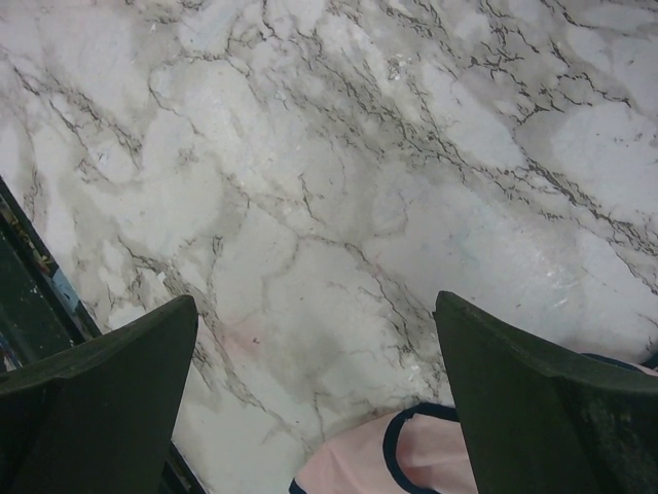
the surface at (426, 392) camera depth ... 24.0 centimetres
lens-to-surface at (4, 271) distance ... 32.4 centimetres
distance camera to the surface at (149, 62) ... 26.6 centimetres
